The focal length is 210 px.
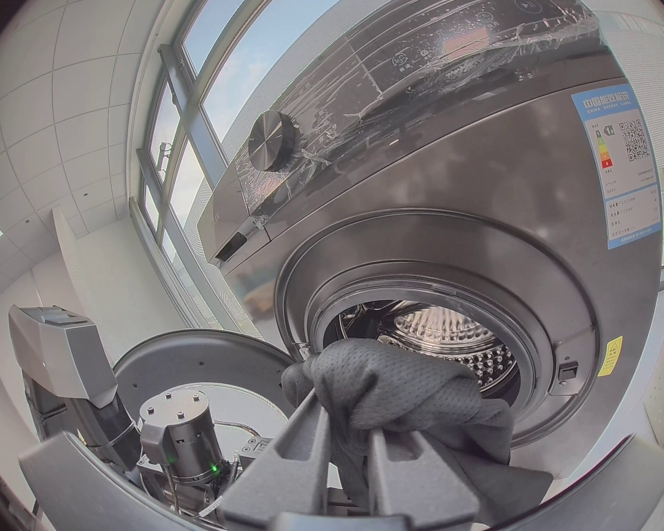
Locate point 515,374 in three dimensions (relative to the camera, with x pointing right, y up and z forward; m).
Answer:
(0.263, -0.155, 0.208)

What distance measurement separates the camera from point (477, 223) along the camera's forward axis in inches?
5.19

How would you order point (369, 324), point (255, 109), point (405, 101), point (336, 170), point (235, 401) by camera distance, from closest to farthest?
point (405, 101)
point (336, 170)
point (235, 401)
point (369, 324)
point (255, 109)

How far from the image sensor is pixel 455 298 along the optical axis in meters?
0.168

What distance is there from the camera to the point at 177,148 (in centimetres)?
150.1

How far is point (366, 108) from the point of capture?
0.421 ft

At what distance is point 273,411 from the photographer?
0.315m

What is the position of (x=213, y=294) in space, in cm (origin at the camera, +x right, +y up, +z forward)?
(-154.4, -36.0, 246.6)

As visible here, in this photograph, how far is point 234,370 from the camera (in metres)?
0.300

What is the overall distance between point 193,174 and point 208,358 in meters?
1.915

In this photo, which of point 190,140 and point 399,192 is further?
point 190,140

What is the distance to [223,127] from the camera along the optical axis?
1.172m

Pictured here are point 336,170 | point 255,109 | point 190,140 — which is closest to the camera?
point 336,170

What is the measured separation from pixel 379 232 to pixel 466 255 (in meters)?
0.077

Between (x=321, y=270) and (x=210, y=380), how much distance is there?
264mm

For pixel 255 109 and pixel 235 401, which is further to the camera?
pixel 255 109

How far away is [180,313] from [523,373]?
13.697 ft

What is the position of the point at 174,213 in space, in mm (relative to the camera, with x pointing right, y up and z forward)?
(-1943, 659, 2162)

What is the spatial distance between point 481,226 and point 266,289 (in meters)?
0.294

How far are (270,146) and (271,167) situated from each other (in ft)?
0.065

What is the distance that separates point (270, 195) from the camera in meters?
0.215

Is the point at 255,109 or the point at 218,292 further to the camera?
the point at 218,292

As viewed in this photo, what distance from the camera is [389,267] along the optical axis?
197 millimetres
